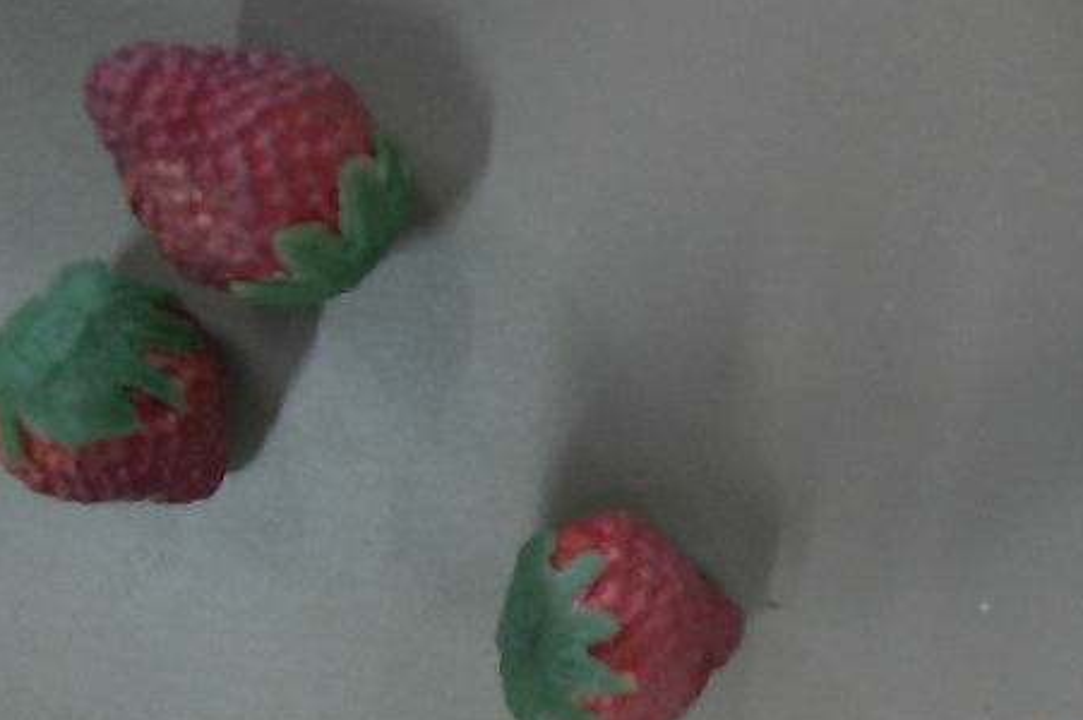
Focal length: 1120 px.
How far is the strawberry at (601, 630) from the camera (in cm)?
15.4
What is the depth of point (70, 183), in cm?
16.1
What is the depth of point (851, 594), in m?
0.172
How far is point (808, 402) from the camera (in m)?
0.163
